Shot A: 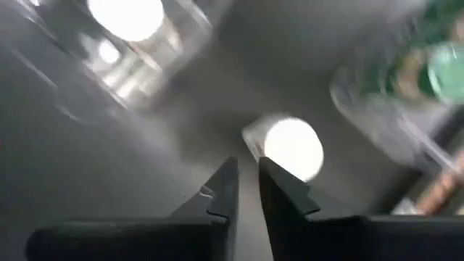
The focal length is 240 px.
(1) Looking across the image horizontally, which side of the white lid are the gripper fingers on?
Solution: Right
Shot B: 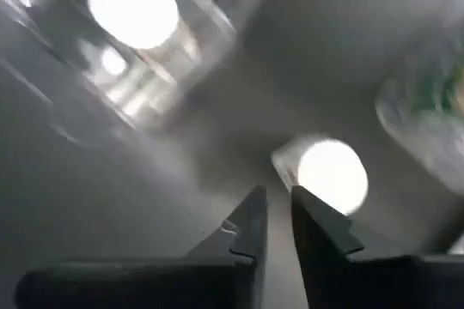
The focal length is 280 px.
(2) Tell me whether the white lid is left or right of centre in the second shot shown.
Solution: Left
